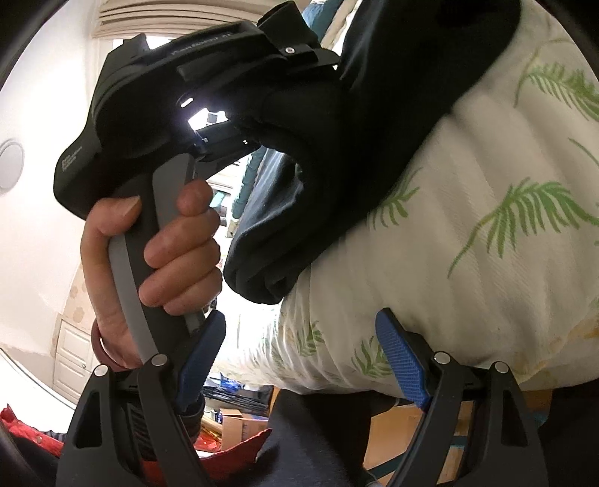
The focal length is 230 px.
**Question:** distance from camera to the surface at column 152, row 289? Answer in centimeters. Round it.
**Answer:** 9 centimeters

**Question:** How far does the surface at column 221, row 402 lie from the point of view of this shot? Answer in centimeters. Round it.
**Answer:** 163 centimeters

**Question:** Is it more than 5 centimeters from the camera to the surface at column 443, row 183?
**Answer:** yes

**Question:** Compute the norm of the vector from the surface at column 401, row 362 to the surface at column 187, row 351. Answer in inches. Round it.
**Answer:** 3 inches

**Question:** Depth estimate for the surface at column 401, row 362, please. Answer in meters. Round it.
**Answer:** 0.08 meters

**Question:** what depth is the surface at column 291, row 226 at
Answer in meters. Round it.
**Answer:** 0.15 meters

